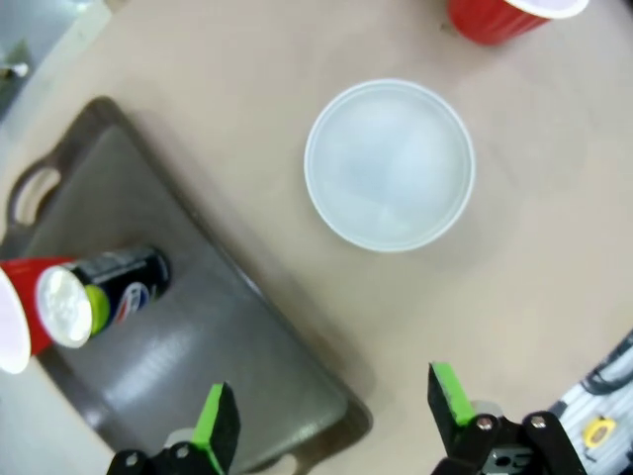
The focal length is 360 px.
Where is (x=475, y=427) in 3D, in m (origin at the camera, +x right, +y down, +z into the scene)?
(0.047, 0.052, 0.086)

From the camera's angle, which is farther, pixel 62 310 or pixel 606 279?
pixel 606 279

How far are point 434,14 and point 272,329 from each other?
0.996 ft

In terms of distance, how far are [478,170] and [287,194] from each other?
6.32 inches

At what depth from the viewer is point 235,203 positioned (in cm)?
27.9

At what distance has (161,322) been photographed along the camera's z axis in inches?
11.63

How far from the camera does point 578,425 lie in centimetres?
49.5

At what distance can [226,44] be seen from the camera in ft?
0.83

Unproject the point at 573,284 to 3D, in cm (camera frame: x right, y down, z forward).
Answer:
(26.7, 4.0, 29.2)

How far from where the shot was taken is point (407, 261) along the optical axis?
287mm

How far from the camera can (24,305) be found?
21.5 centimetres

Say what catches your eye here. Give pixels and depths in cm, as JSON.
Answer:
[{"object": "can", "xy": [110, 292], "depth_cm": 21.6}, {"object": "pale bowl", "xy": [389, 164], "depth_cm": 27.1}]

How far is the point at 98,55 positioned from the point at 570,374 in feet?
1.89

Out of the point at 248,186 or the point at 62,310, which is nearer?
the point at 62,310

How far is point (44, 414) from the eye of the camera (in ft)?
1.09

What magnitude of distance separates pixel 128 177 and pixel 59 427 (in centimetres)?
33.7

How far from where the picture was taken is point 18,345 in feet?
0.70
